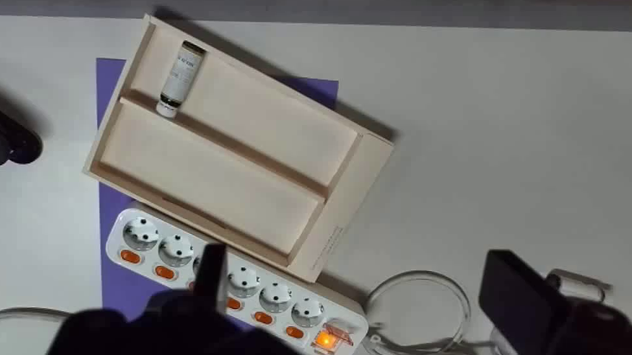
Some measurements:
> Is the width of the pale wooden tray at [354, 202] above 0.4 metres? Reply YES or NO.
NO.
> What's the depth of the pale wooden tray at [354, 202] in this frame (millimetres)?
Close to 529 millimetres.
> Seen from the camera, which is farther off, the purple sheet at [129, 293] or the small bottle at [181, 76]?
The purple sheet is the more distant one.
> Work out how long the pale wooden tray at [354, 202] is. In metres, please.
0.288 metres.
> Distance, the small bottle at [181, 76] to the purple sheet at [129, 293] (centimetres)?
Best guess: 27.3 centimetres.
